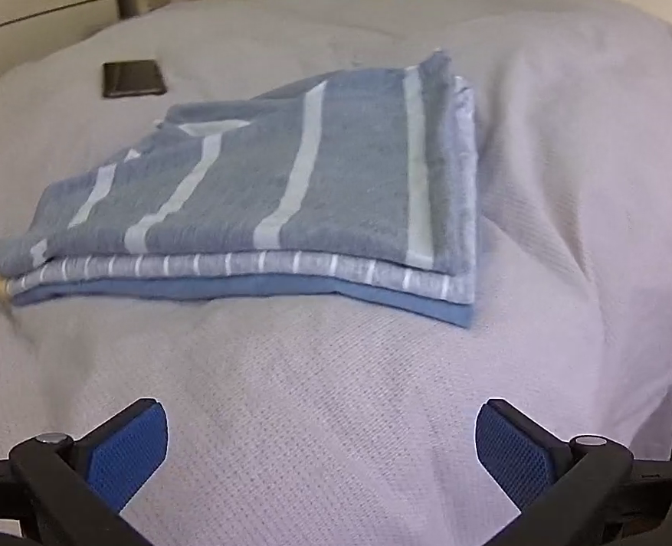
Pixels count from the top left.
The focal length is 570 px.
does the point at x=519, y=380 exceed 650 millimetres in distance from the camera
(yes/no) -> No
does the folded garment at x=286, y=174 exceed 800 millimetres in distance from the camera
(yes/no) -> No
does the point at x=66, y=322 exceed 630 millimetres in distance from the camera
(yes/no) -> No
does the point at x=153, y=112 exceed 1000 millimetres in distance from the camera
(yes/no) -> No
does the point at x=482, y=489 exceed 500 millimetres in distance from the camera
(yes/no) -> No
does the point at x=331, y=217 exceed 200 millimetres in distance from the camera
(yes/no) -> Yes
